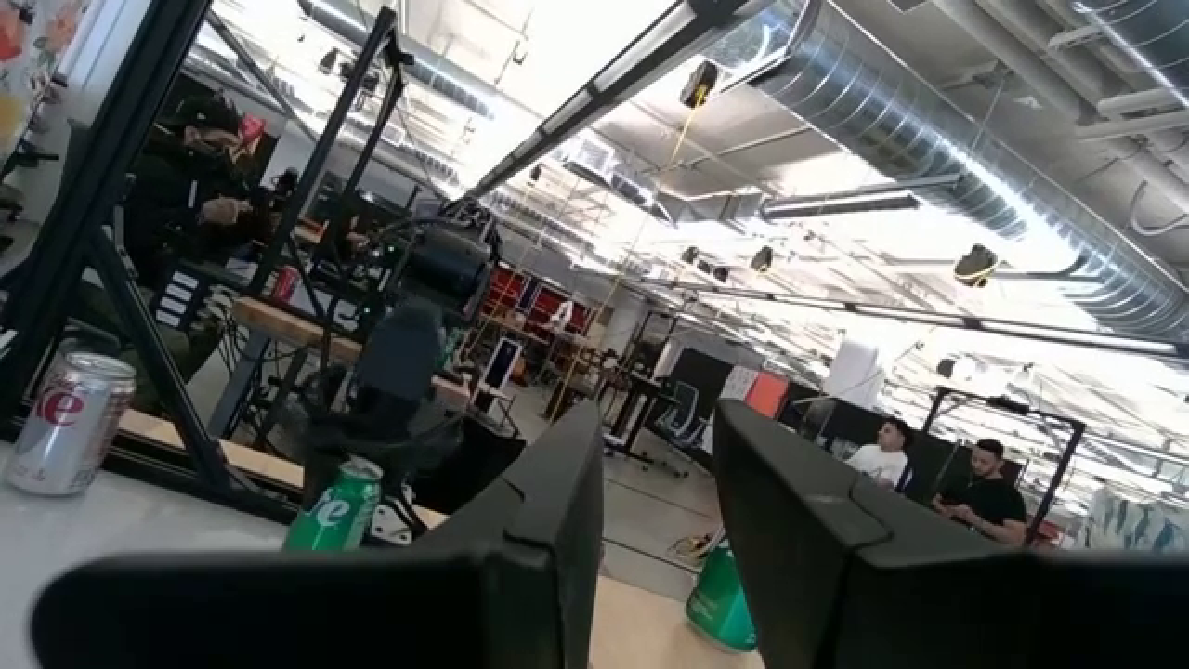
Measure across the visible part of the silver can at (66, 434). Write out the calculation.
Physical size ≈ 13.0 cm
Opposite edges: (40, 493), (103, 357)
Apparent size = √((103 − 40)² + (493 − 357)²) = 150 px
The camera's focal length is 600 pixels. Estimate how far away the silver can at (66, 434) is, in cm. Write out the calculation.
Depth = focal length × physical size ÷ apparent size = 600 × 13.0 ÷ 150 = 52.0 cm
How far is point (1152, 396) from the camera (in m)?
4.718
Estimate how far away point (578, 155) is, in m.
5.415
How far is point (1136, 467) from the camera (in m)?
4.689
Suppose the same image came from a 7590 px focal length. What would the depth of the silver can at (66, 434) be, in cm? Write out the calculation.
Depth = focal length × physical size ÷ apparent size = 7590 × 13.0 ÷ 150 = 657.8 cm
